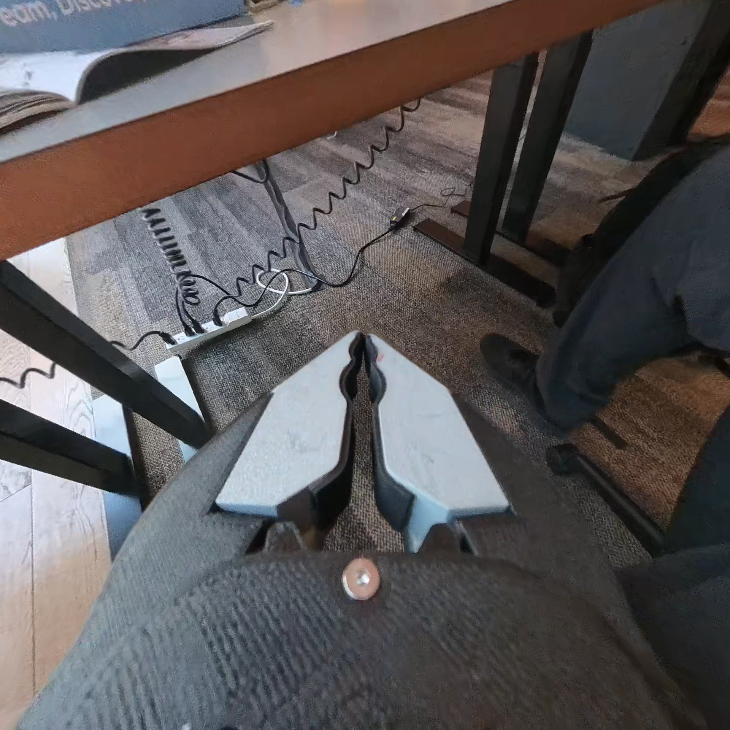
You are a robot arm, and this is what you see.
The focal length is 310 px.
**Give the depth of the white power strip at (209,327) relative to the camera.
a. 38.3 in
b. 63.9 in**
a

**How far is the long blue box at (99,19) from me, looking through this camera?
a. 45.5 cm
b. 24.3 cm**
b

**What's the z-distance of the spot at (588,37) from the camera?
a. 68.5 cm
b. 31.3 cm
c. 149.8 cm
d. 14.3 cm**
a

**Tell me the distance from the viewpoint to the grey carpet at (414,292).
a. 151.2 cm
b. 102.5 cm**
b

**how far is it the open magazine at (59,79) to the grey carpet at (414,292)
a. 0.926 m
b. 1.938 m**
a

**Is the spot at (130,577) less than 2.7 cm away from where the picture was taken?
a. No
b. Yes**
a

